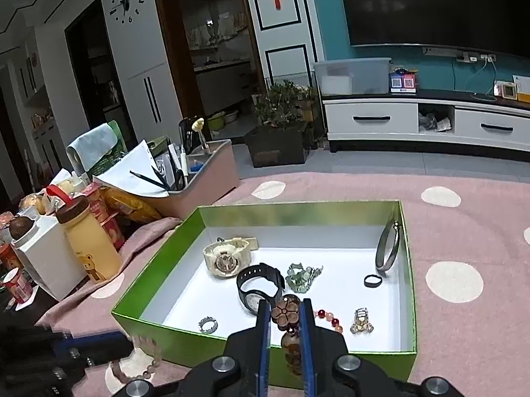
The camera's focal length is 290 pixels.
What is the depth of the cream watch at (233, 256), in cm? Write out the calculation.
Physical size ~ 6.1 cm
Edge pixels: (204, 260), (250, 255)
Size in pixels = sqrt((250 - 204)**2 + (260 - 255)**2) = 46 px
Depth = focal length * physical size / size in pixels = 290 * 6.1 / 46 = 38.5 cm
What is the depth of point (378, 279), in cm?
32.0
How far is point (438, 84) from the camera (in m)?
1.607
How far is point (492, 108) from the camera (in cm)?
129.1
